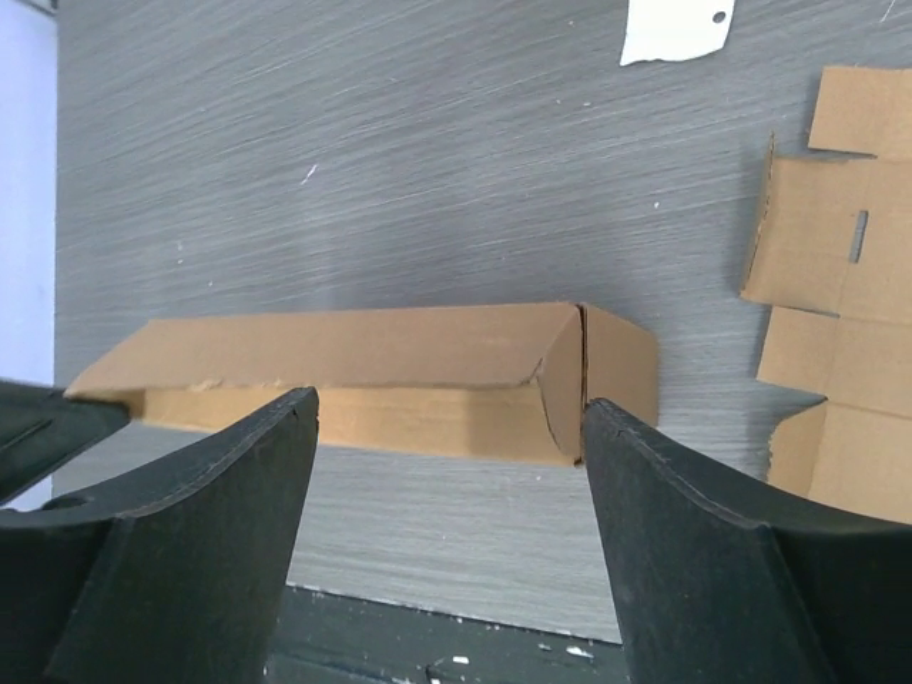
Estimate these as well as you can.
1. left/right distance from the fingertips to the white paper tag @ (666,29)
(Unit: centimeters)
For the fingers to line up with the white paper tag @ (666,29), the hand should shift 13.9 cm to the right.
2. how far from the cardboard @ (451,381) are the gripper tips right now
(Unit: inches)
The gap between the jaw tips and the cardboard @ (451,381) is about 1.8 in.
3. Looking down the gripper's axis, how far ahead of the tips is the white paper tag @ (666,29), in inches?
The approach-axis offset between the TCP and the white paper tag @ (666,29) is 12.3 in.
